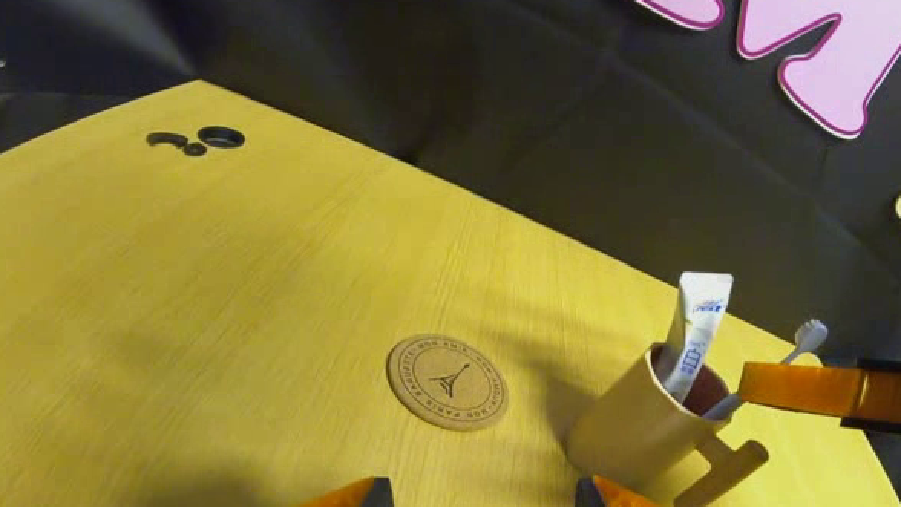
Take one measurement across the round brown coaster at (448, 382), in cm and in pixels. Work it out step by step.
Real size ≈ 9.2 cm
Opposite edges: (388, 353), (505, 412)
Apparent size = √((505 - 388)² + (412 - 353)²) = 131 px
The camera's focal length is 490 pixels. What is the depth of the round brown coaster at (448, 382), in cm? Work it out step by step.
Distance from the camera = focal length × real size / apparent size = 490 × 9.2 / 131 = 34.4 cm
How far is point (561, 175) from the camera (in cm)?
57.9
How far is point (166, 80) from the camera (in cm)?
51.3
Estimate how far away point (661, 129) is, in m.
0.51
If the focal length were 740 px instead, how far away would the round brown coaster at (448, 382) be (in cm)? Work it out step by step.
Distance from the camera = focal length × real size / apparent size = 740 × 9.2 / 131 = 52.0 cm
